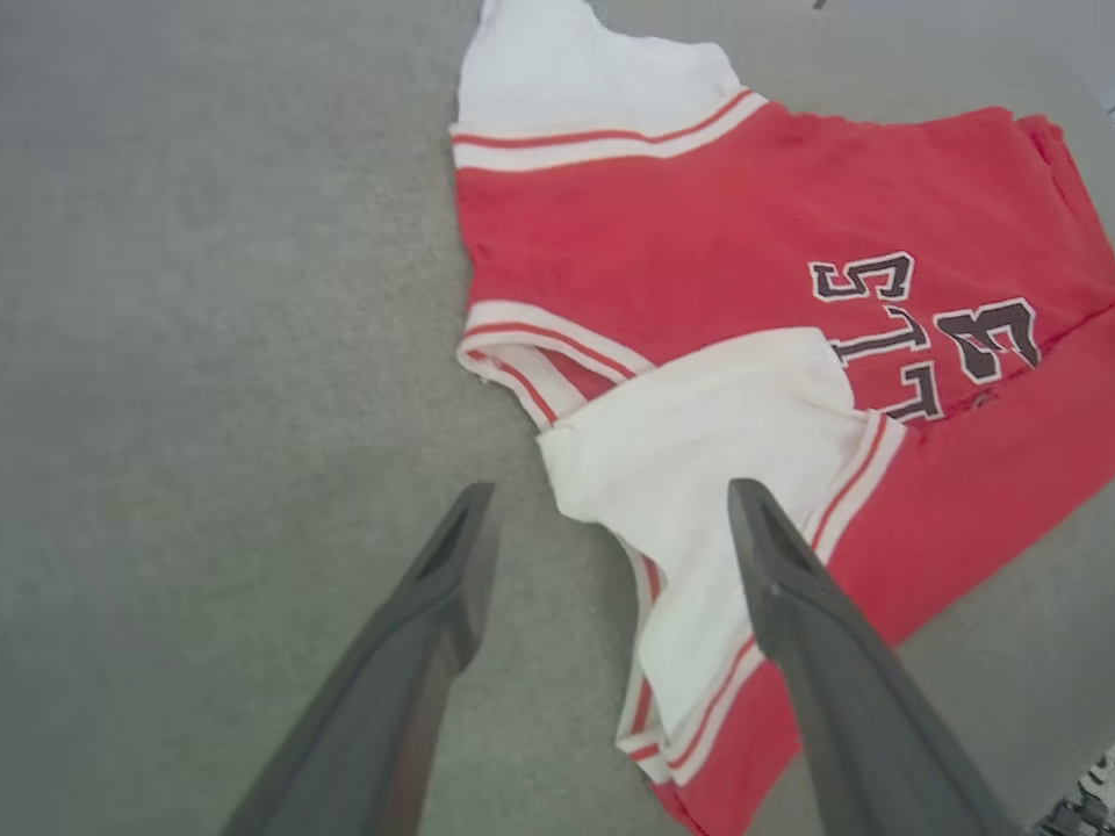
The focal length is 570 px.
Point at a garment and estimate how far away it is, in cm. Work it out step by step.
Location: (804, 300)
Edge pixels: (472, 42), (973, 585)
Size in pixels = √((973 − 472)² + (585 − 42)²) = 739 px
Real size ≈ 32.8 cm
Distance from the camera = focal length × real size ÷ size in pixels = 570 × 32.8 ÷ 739 = 25.3 cm
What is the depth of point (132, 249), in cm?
18.0
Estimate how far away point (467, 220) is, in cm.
21.7
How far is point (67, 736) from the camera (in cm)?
13.5
